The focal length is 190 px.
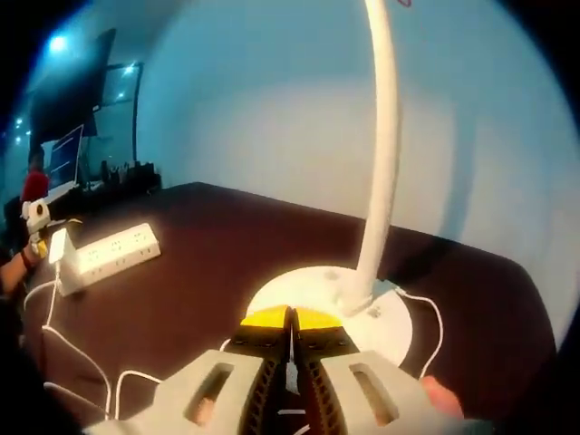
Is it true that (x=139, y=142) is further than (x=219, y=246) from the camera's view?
Yes

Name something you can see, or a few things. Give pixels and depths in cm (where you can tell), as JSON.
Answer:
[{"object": "white cable", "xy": [440, 323]}, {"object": "lamp pole", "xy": [380, 154], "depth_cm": 10.7}, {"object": "power strip", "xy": [108, 255]}]

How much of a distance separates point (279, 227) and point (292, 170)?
0.196 m

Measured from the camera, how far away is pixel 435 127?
0.836ft

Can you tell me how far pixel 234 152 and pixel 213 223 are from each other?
33.4cm

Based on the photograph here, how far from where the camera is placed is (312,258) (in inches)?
9.97

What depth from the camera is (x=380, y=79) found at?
87 mm

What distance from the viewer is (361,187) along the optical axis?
0.388 meters

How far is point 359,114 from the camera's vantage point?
1.115ft

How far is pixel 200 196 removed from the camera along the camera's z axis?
1.845 ft

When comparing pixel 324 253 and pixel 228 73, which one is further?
pixel 228 73

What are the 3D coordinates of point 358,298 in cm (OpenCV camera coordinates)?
(5.6, 6.6, 14.6)

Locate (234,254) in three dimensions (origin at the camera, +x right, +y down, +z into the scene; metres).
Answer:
(-0.081, 0.048, 0.257)

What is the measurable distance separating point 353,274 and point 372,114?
0.320 metres

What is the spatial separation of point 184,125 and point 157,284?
2.926 feet

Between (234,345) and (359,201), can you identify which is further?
(359,201)

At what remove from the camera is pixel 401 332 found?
0.119 m

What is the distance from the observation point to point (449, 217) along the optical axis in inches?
11.21
